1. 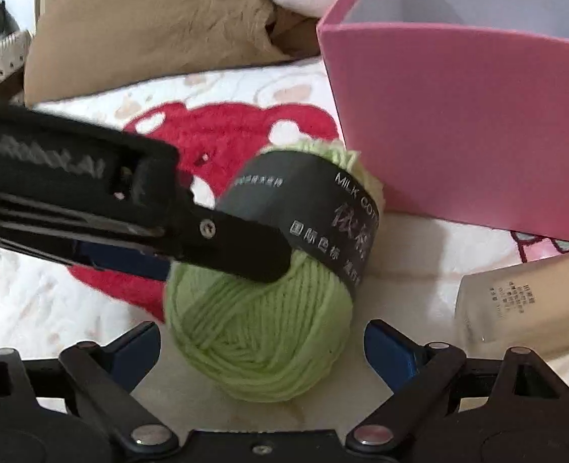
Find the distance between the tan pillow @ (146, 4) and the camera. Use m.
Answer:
0.415
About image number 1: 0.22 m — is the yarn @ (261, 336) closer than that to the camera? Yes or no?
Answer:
Yes.
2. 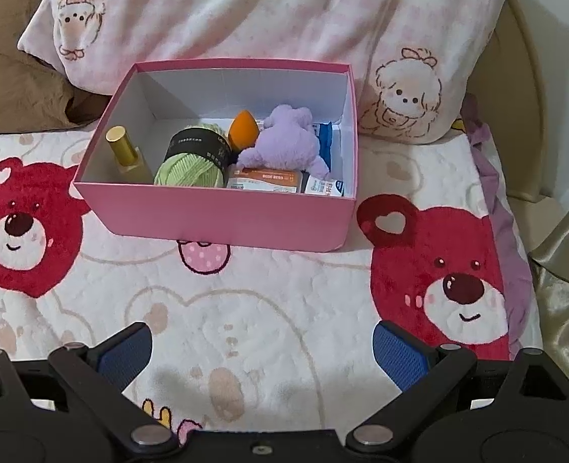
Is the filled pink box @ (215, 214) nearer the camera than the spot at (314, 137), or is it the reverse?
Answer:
filled pink box @ (215, 214)
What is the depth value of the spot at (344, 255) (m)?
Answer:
0.425
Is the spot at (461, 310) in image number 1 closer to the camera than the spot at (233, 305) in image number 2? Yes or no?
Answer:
Yes.
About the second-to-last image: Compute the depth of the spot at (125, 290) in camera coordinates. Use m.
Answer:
0.223
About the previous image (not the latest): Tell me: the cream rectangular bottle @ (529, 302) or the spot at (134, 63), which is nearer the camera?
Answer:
cream rectangular bottle @ (529, 302)
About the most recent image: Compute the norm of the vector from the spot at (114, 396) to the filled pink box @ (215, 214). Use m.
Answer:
0.322
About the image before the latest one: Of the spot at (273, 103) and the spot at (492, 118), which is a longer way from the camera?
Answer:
spot at (273, 103)
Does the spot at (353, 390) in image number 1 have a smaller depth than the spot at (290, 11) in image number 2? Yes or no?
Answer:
Yes.
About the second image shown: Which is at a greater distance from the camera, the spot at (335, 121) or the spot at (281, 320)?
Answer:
spot at (335, 121)
